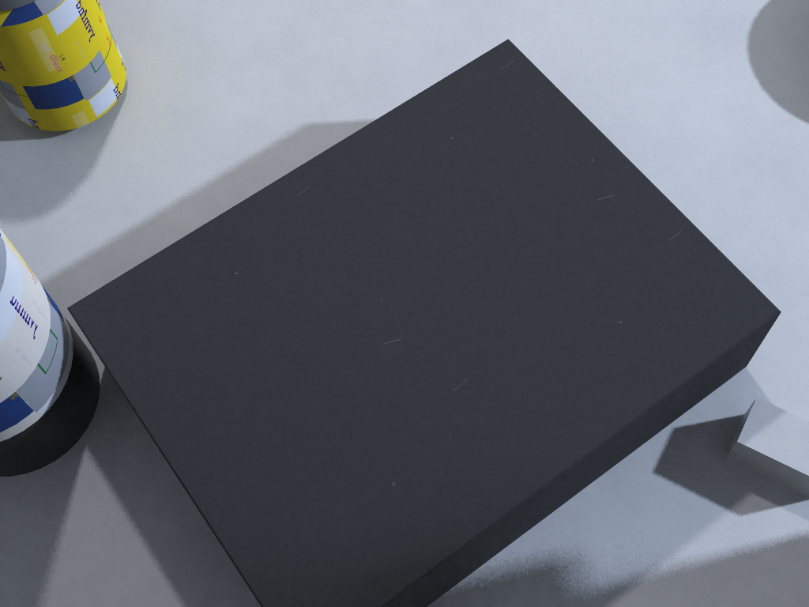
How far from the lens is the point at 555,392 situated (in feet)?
1.385

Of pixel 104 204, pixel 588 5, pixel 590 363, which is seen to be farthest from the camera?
pixel 588 5

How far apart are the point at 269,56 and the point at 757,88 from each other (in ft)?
0.841

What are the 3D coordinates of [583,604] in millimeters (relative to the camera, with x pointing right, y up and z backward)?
(74, -124, -442)

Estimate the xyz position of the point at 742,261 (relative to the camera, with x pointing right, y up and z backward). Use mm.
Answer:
(161, 20, -510)

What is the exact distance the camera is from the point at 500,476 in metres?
0.408

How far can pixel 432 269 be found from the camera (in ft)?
1.471

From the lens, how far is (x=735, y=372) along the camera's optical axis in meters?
0.479

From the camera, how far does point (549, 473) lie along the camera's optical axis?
0.407 meters

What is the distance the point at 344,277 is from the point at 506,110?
0.110 metres

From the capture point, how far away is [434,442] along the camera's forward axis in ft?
1.360

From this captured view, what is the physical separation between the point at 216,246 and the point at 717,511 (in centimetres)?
24.2

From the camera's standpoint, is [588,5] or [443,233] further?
[588,5]

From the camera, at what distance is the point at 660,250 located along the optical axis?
1.471 feet

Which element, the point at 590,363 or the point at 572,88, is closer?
the point at 590,363

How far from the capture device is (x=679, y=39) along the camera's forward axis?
571 millimetres

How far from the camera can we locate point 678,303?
0.437 meters

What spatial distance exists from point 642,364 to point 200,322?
0.590 ft

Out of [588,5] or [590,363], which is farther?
[588,5]

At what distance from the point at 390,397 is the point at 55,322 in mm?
141

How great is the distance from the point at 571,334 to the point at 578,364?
0.013 m

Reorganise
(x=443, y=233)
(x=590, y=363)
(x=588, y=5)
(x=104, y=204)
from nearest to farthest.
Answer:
(x=590, y=363), (x=443, y=233), (x=104, y=204), (x=588, y=5)

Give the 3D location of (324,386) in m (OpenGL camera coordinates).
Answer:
(-0.032, -0.033, -0.426)
